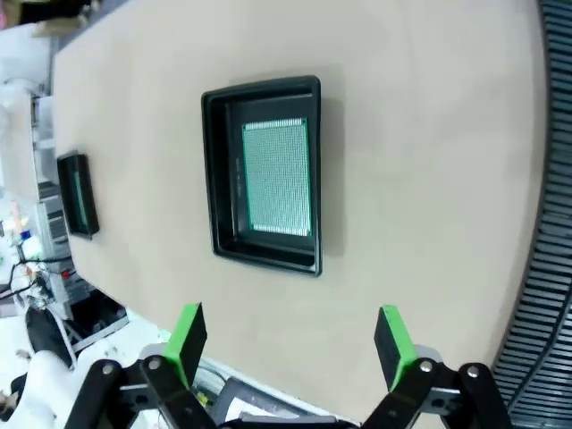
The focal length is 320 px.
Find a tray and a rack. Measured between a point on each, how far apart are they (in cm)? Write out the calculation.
Tray: pixel (268, 249), depth ≈ 35.5 cm
Rack: pixel (541, 269), depth ≈ 20.2 cm
Gap in the image plane ≈ 23.0 cm
Depth gap = 35.5 - 20.2 = 15.3 cm
Distance = √(gap in the image plane² + depth gap²) = √(23.0² + 15.3²) = 27.6 cm
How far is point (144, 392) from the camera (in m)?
0.086
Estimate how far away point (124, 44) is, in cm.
41.6
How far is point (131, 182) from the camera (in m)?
0.484
